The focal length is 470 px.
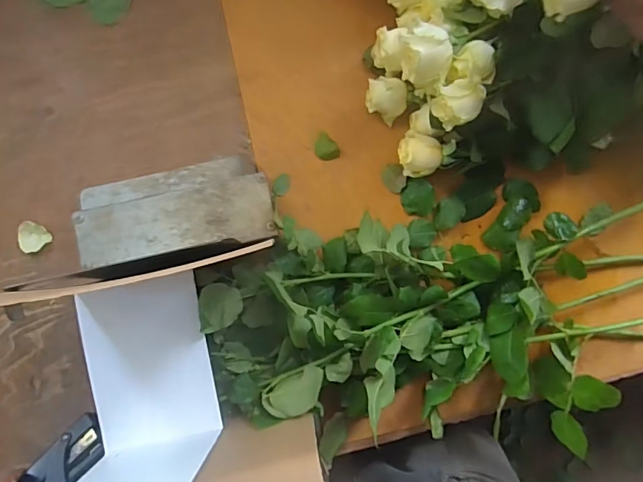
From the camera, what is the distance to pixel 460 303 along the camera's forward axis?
52.0 centimetres

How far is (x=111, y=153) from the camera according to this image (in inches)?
21.49

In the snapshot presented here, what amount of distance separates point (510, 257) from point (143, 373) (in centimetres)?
39.5

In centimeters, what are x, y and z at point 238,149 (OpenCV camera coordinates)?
(-9.8, -10.8, 54.8)

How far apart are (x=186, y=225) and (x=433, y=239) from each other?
28.7cm

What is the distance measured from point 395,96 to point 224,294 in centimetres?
29.0

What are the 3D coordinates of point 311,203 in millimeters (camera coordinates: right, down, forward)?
(-13, -45, 560)

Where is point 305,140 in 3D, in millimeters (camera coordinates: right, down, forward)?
(-20, -121, 560)

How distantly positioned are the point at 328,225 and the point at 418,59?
20.7 cm

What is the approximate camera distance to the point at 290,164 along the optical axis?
1.825ft

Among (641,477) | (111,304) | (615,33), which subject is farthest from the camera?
(641,477)

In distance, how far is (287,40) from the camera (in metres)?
0.559

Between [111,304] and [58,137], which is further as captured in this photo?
[58,137]

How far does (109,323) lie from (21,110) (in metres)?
0.274

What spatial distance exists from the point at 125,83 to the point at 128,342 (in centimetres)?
29.6

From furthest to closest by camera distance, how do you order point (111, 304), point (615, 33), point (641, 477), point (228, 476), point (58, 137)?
1. point (641, 477)
2. point (58, 137)
3. point (111, 304)
4. point (615, 33)
5. point (228, 476)

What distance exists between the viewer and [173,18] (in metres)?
0.547

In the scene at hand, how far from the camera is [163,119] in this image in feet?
1.803

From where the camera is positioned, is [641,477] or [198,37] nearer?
[198,37]

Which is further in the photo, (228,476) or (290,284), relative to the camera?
(290,284)

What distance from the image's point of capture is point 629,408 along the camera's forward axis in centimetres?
133.9

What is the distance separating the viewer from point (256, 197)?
52.9cm

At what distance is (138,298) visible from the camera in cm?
47.6
